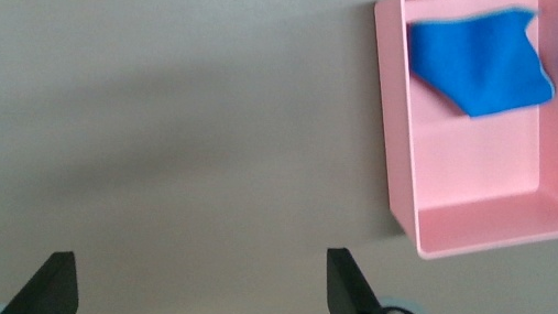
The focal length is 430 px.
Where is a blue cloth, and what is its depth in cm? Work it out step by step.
Position in the image: (482, 60)
Opposite edges: (415, 74), (537, 55)
Size in the image = √((537 − 415)² + (74 − 55)²) = 123 px
Actual size ≈ 16.7 cm
Distance = focal length × actual size / size in the image = 430 × 16.7 / 123 = 58.4 cm
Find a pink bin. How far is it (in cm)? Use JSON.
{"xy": [394, 121], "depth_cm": 53.9}
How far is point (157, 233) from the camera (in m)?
0.60
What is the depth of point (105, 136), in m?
0.57
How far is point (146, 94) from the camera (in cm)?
56.2
